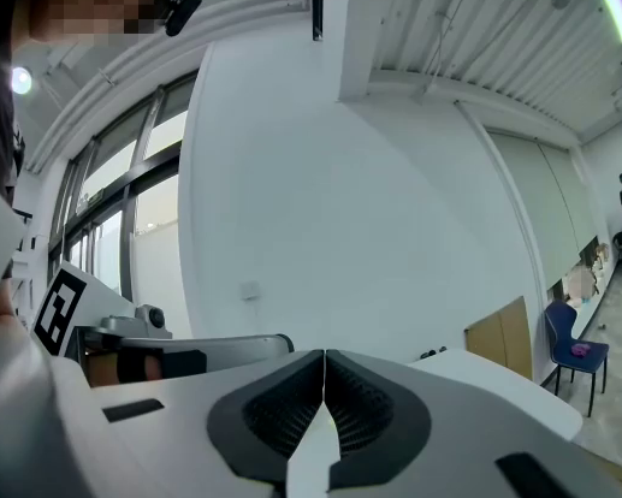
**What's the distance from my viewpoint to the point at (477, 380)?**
Its depth is about 0.337 m.

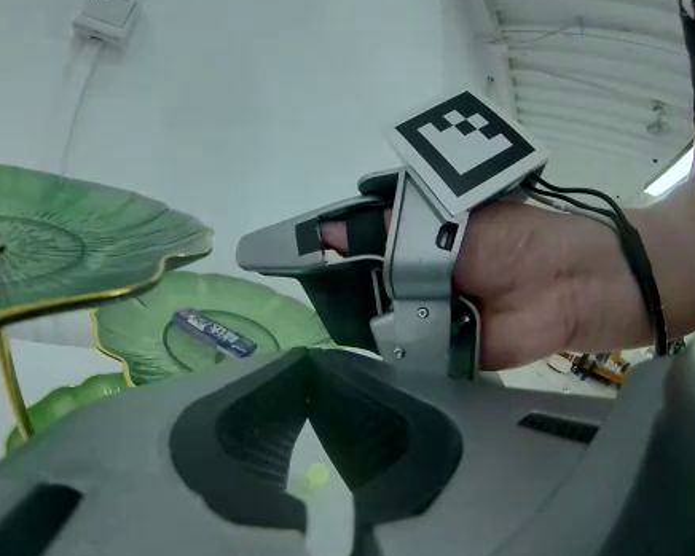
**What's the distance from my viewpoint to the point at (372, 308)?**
Its depth is about 0.148 m.

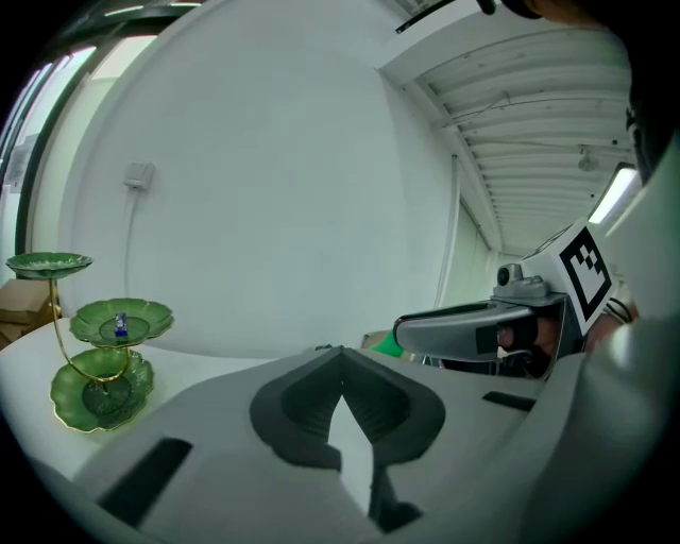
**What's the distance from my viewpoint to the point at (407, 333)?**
Its depth is about 0.115 m.

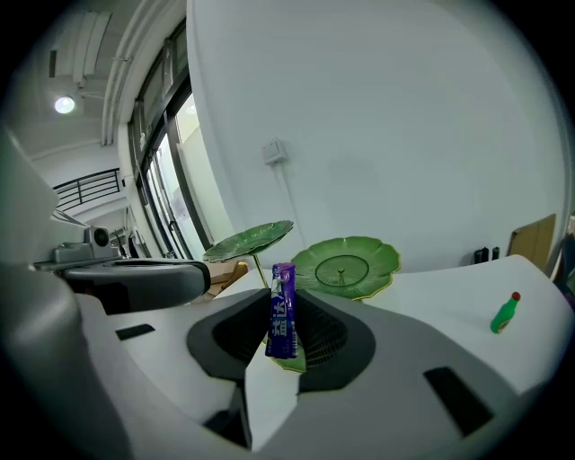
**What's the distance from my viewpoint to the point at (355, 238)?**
Its depth is about 0.300 m.

